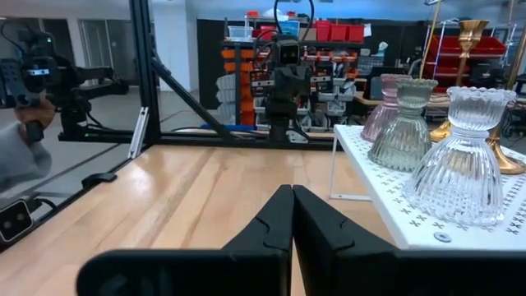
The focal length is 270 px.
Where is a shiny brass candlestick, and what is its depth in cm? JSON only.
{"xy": [472, 27], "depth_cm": 33.6}
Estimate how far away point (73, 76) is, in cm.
71.4
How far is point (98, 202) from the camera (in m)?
0.46
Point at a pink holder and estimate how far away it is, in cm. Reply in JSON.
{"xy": [373, 124], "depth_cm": 37.0}
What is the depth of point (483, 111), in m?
0.18
